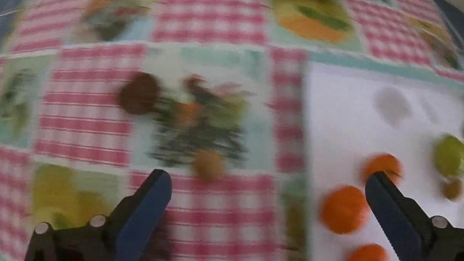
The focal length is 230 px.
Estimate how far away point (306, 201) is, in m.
0.181
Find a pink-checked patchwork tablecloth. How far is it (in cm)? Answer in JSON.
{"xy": [209, 13], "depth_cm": 24.1}
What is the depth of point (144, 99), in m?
0.170
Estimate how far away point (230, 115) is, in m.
0.203
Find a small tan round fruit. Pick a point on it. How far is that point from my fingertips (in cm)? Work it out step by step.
Where the fingertips would meet: pixel (265, 163), depth ≈ 13.1 cm
Small tan round fruit: pixel (208, 165), depth ≈ 16.2 cm
Forward = object depth - fingertip depth = 16.2 - 13.1 = 3.1 cm
Right of the fingertips ≈ -4.1 cm
Down from the fingertips ≈ 1.1 cm
Straight-line distance = sqrt(forward^2 + right^2 + down^2) = sqrt(3.1^2 + (-4.1)^2 + 1.1^2) = 5.3 cm
